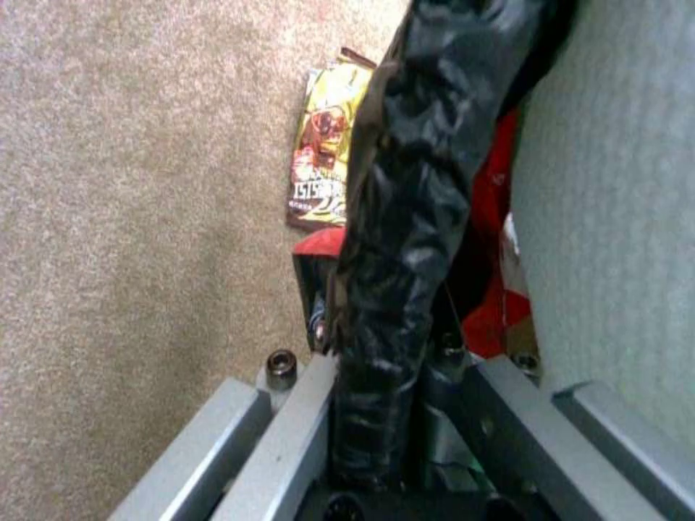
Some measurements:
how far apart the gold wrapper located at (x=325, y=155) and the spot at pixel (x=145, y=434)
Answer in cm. 26.3 centimeters
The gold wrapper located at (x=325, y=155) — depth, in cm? 39.9 centimeters
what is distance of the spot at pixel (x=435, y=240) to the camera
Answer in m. 0.064 meters
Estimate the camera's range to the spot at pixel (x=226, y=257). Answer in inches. 12.7 inches
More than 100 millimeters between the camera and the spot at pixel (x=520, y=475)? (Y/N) N
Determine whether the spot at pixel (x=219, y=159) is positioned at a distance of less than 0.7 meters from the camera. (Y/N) Y
